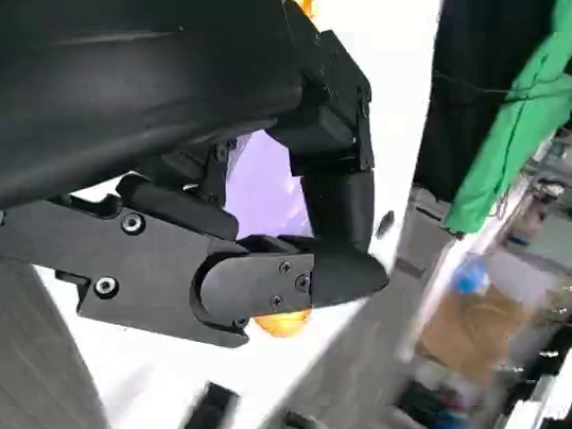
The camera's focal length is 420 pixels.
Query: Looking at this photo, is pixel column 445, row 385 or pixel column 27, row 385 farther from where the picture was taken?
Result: pixel column 445, row 385
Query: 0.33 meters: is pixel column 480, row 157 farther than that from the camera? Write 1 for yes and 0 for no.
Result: 1
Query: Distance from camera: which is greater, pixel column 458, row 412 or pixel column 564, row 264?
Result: pixel column 458, row 412
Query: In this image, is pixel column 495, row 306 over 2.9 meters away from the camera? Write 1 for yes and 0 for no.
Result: 0
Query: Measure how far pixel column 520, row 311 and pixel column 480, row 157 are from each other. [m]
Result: approximately 0.66 meters
